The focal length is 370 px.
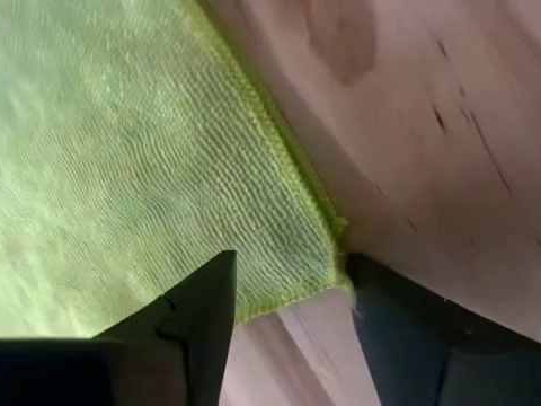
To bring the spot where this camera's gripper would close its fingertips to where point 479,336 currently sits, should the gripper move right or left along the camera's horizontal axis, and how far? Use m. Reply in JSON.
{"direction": "right", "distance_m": 0.026}

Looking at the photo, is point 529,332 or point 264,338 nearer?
point 529,332

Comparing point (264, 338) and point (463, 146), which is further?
point (264, 338)

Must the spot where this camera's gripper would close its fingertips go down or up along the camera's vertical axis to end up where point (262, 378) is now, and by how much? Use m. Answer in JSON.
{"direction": "down", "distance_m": 0.039}

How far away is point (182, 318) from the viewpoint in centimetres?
6.5

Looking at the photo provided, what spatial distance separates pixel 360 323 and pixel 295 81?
0.212 feet

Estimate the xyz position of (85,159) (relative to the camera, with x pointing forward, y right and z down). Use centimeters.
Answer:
(12.8, -6.5, -1.5)

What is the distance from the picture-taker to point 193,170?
4.32 inches

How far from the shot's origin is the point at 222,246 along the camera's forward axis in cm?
11.3

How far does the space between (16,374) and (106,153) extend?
10.0 cm

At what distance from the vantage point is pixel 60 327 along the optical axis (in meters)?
0.158

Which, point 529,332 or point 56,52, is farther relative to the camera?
point 56,52

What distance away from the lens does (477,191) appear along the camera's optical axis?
0.083m

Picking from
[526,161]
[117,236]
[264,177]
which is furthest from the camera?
[117,236]

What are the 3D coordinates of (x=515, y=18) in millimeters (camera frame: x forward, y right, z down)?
(72, 48, -36)

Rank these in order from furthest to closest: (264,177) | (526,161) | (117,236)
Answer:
1. (117,236)
2. (264,177)
3. (526,161)

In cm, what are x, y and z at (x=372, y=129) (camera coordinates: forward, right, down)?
(8.8, 2.5, -1.8)

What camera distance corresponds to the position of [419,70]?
8.1 cm

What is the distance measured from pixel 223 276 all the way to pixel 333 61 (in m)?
0.058

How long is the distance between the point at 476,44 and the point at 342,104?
1.18 inches

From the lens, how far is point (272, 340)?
0.380 ft

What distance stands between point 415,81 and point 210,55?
0.174 feet

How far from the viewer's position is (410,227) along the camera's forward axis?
0.297 ft

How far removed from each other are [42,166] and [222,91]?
8.4 cm

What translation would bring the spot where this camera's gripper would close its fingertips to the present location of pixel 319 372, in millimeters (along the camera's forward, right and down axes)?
(2, 6, 32)

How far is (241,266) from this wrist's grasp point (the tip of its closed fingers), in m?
0.018

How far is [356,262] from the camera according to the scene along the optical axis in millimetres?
97
